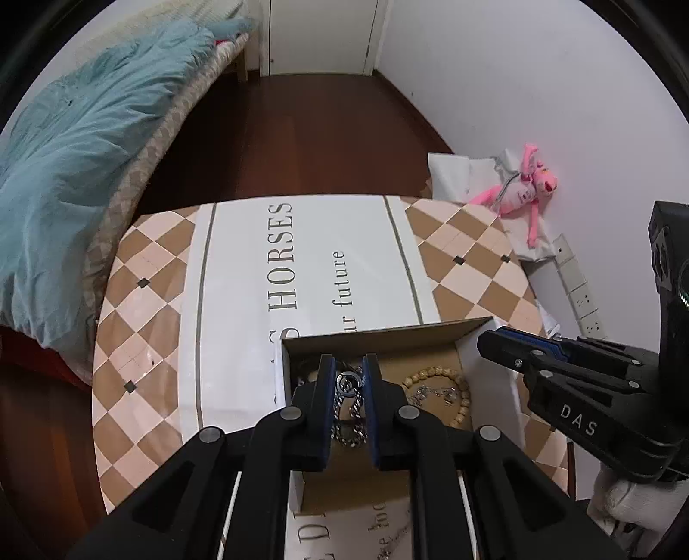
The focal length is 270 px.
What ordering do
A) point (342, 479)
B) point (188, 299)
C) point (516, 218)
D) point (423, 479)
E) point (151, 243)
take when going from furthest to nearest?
point (516, 218), point (151, 243), point (188, 299), point (342, 479), point (423, 479)

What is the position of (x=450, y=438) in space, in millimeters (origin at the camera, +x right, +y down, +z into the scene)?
(32, 44, 68)

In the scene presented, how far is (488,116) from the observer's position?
781mm

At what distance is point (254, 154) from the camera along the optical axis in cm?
102.7

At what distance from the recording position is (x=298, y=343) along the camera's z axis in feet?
0.605

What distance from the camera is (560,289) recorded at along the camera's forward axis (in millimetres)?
653

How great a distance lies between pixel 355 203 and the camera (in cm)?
33.2

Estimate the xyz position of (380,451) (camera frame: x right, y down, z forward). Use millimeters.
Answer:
(10, 45, 65)

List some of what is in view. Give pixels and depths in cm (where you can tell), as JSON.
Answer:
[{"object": "small dark ring", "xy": [348, 382]}, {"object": "open cardboard box", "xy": [470, 332], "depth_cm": 23.1}, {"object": "white printed runner", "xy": [310, 259], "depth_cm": 28.6}, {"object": "silver necklace", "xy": [394, 539]}, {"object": "wooden bead bracelet", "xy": [457, 388]}, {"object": "checkered cloth", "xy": [142, 310], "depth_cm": 23.0}]

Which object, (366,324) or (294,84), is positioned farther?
(294,84)

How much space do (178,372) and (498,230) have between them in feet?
1.502

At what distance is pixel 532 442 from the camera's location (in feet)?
0.713

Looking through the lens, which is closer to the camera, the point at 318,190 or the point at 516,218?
the point at 516,218

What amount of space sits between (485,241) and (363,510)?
0.364 m

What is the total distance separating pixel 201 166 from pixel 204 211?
932 millimetres

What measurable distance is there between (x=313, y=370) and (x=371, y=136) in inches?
51.94

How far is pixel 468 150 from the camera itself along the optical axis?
97.9 centimetres

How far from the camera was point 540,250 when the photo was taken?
2.259ft
